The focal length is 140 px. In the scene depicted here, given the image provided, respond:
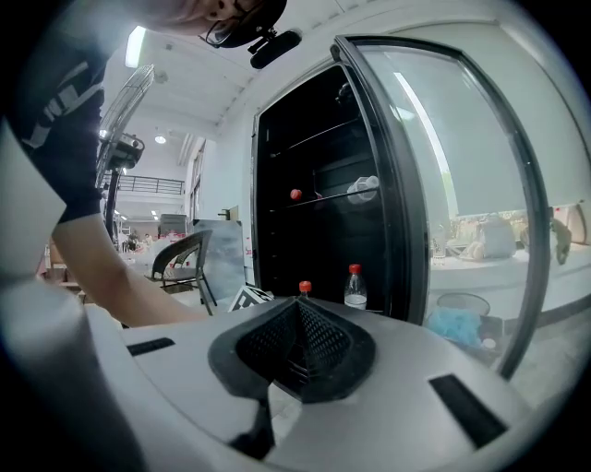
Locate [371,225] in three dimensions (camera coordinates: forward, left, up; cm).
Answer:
(47.5, -26.4, 2.1)

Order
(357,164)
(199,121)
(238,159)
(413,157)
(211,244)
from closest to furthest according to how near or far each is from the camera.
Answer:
1. (413,157)
2. (357,164)
3. (211,244)
4. (238,159)
5. (199,121)

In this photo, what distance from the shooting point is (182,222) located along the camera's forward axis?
7.782 ft

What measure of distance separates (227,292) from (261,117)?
153.8 centimetres

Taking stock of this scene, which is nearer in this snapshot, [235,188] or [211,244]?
[211,244]

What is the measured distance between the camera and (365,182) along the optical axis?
0.33 metres

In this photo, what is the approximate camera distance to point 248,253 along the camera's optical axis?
152.4 centimetres

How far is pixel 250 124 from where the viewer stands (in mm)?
1743

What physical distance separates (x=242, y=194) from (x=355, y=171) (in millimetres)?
1431

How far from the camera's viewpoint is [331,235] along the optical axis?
0.57m

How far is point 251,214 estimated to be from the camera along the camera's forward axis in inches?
15.85

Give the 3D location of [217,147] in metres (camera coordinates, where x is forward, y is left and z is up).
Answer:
(2.456, 1.732, 1.771)

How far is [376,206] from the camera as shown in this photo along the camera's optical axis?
1.511ft

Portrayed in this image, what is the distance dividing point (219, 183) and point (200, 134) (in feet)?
4.47

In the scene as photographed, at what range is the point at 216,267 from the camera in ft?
4.19

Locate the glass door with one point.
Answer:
(434, 185)

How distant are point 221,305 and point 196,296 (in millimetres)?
443

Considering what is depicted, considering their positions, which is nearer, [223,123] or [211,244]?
[211,244]
